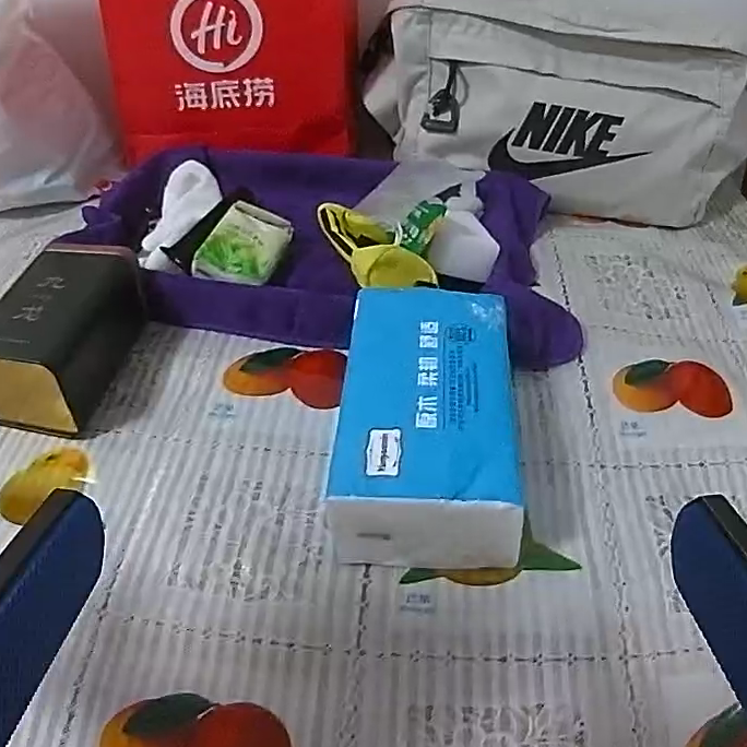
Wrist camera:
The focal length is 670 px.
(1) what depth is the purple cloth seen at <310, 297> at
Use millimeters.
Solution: 426 mm
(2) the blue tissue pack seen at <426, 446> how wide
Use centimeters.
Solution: 8.4 cm
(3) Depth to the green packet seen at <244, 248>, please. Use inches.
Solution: 18.9 in
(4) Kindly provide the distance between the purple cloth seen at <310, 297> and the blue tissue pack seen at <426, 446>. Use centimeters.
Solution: 15.9 cm
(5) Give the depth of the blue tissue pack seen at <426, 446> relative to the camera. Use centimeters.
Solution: 29.8 cm
